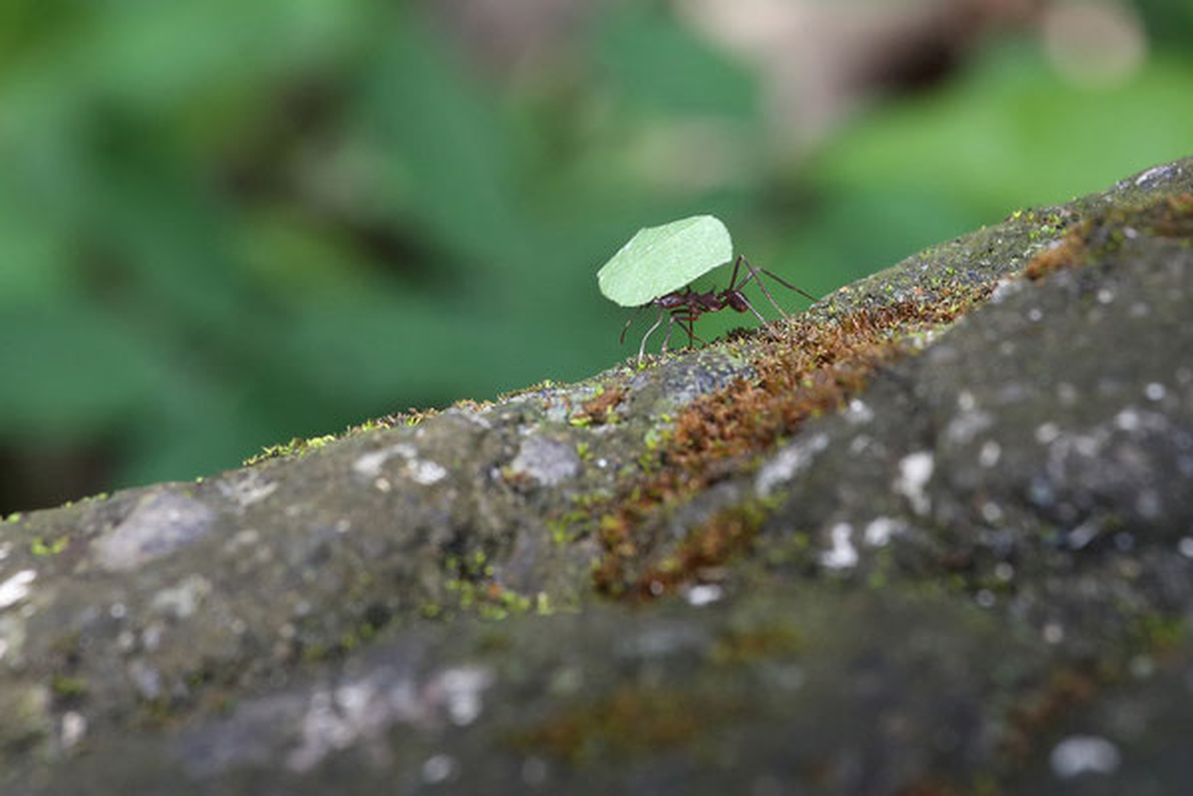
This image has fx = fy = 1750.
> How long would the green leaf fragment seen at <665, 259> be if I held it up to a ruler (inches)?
0.5 in
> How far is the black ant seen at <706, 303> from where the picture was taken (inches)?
7.3 in
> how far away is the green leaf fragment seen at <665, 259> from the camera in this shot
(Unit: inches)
6.6 in
